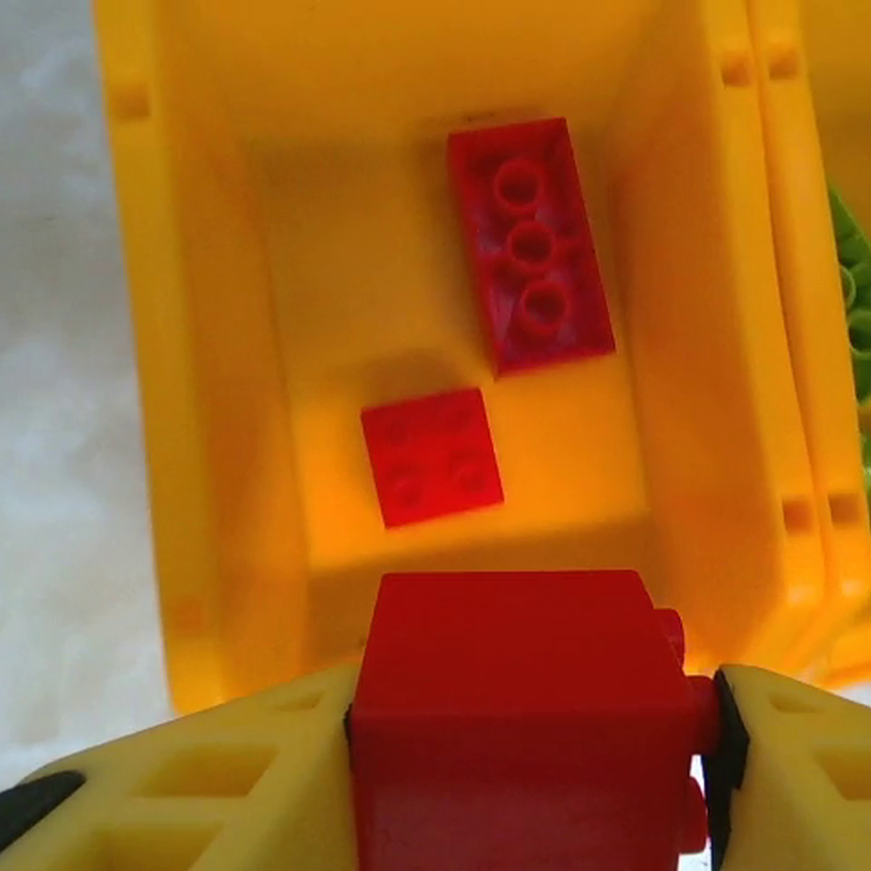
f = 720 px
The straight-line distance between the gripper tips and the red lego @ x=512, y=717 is 1.9 cm.
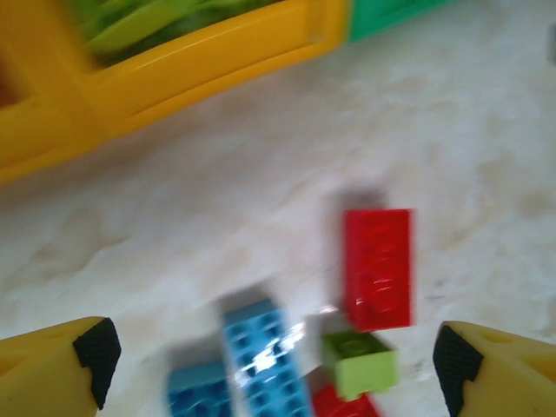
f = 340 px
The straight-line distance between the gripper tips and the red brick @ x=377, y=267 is 10.2 cm.
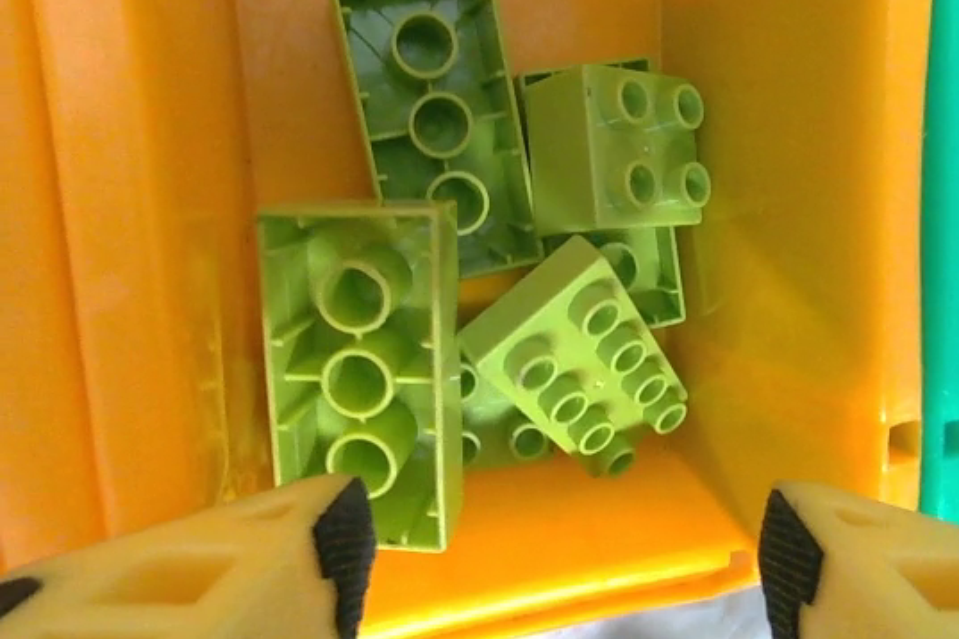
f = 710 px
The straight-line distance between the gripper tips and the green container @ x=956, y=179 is 8.0 cm.
